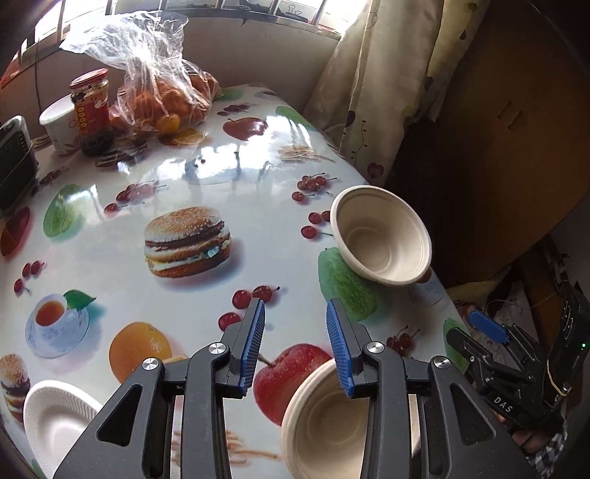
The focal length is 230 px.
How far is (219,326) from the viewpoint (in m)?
0.185

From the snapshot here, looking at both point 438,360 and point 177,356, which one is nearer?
point 438,360

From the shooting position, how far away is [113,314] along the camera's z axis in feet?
0.503

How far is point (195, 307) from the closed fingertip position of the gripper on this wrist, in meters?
0.107

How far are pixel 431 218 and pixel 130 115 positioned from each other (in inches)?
40.03

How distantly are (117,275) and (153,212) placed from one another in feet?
0.280

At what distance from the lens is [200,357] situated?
7.1cm

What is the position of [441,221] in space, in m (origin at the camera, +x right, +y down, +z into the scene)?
(0.605, -0.107, 0.781)

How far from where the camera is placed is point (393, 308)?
0.801ft

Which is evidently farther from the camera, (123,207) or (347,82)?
(347,82)

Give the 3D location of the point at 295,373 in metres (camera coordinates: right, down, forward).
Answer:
(0.002, 0.113, 0.181)

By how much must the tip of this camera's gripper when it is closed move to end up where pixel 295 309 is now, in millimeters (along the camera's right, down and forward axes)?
(2, 26, 84)

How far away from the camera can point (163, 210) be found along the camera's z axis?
227 mm

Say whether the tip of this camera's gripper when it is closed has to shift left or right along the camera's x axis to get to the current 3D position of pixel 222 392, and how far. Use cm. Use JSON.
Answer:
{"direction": "left", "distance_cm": 2.4}

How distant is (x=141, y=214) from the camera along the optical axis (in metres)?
0.215

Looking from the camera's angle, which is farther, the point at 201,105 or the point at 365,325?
the point at 201,105

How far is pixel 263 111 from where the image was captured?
399mm

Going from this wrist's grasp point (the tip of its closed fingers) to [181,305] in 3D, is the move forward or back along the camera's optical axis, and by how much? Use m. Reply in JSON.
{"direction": "forward", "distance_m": 0.053}

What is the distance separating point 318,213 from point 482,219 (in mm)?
769

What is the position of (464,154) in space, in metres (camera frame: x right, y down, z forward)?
(0.650, -0.351, 0.624)

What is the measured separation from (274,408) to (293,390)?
0.079ft

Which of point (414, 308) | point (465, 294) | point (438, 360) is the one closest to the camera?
point (438, 360)

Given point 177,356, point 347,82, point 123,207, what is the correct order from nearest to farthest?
point 177,356
point 123,207
point 347,82

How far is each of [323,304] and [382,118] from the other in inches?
17.81

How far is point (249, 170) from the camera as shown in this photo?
30.0 centimetres

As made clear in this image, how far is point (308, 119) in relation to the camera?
0.669 metres

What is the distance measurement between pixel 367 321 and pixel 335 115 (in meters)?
0.631
